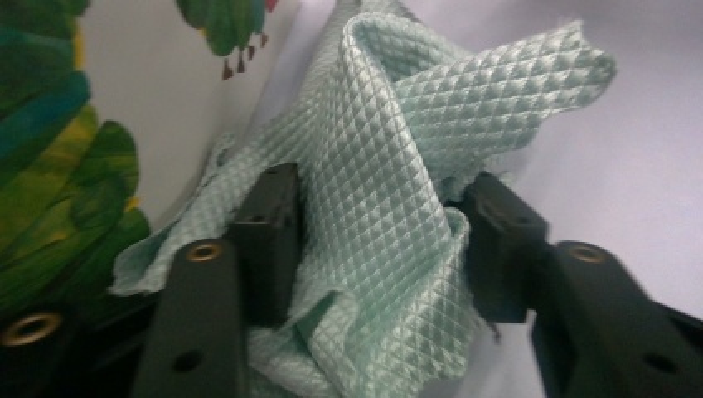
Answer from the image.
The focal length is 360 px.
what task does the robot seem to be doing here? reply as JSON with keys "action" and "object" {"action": "grasping or placing", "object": "pale green textured cloth"}
From where this photo was taken, how far away is the pale green quilted cloth at pixel [390, 166]? 8 cm
So how far away from us is the point at [373, 173] in this picture? 9 cm
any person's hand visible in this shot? No, none visible.
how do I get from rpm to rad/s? Multiply the rpm by 2π/60, which is about 0.105.
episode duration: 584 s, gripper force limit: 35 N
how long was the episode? The episode lasted 584 s.
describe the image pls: A crumpled pale green cloth with a diamond-textured weave sits between two black gripper fingers, over a whitish surface with a colourful leafy pattern on the left.
